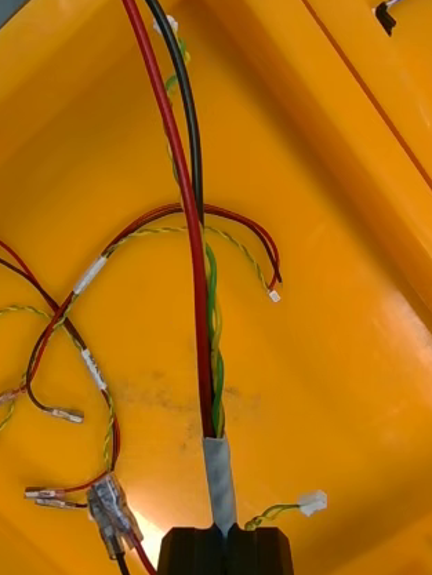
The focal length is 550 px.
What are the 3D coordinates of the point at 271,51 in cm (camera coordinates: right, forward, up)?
(2.0, 19.5, 8.5)

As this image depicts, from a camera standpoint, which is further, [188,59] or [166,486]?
[166,486]

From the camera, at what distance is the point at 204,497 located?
313mm

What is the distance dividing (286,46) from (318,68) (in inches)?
0.52

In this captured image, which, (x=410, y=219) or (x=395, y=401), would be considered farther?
(x=395, y=401)

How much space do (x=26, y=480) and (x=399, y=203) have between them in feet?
0.818

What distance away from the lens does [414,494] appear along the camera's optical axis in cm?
31.2

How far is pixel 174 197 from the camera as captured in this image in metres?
0.261

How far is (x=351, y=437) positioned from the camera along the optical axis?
30.1cm

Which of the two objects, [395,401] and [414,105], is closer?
[414,105]

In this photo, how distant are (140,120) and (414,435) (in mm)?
221

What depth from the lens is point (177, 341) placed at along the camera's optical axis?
28.3 centimetres

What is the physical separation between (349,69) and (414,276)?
0.111m

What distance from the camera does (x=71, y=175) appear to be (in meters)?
0.258

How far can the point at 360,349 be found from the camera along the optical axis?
285mm

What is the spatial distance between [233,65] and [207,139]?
1.37 inches

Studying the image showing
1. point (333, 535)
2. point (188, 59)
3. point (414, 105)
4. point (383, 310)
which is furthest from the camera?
point (333, 535)

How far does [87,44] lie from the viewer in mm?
203

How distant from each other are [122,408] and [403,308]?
15.8 cm

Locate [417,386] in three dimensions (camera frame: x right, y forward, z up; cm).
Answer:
(10.8, 29.1, -5.3)

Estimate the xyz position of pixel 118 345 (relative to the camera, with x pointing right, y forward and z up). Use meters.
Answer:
(-0.051, 0.284, -0.030)

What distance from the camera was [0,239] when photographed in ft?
0.878

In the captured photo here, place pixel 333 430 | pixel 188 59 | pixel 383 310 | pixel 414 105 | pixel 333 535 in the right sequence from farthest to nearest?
1. pixel 333 535
2. pixel 333 430
3. pixel 383 310
4. pixel 188 59
5. pixel 414 105
